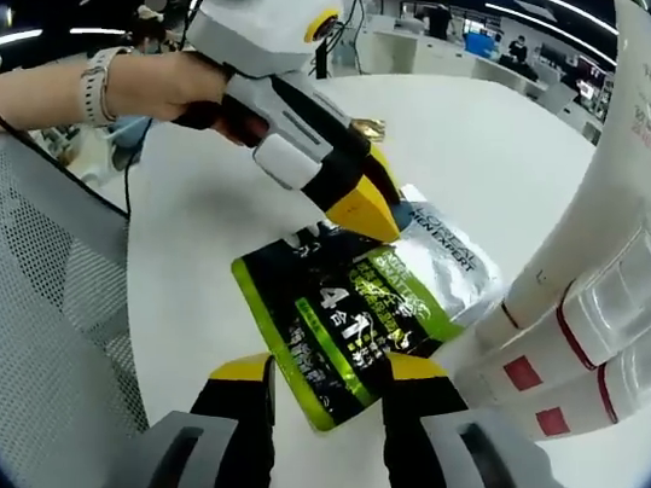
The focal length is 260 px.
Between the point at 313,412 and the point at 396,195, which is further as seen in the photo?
the point at 396,195

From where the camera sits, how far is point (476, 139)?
0.969 ft

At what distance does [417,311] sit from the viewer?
138mm

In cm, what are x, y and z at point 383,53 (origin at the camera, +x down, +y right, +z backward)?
(-259.1, 77.8, -271.2)

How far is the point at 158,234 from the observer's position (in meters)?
0.18

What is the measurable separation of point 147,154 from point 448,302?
38.8 centimetres

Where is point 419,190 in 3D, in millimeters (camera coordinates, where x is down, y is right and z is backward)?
(-48, 84, -215)

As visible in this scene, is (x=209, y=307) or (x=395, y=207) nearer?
(x=209, y=307)

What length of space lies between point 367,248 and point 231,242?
0.10 meters

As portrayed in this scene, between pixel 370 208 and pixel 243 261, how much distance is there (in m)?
0.09

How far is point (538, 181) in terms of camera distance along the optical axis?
0.786 feet

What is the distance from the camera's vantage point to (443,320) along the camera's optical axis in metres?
0.13

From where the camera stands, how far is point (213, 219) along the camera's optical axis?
19.3cm

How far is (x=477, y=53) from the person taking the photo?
160.1cm

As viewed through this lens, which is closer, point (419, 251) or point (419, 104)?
point (419, 251)

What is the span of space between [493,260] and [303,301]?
0.14 m

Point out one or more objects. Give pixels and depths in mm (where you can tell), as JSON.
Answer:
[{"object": "white table", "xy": [478, 147], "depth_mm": 279}, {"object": "mesh chair", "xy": [32, 315]}]

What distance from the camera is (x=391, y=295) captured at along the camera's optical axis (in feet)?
0.47
